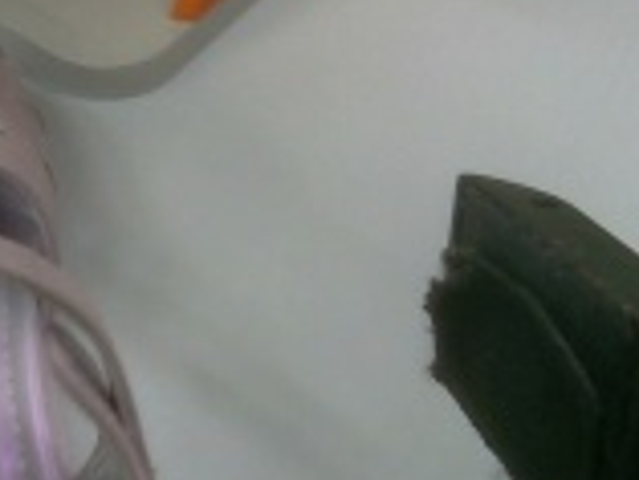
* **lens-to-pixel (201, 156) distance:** 8.7 in
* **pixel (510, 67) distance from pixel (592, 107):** 0.9 in
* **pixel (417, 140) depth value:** 9.2 in
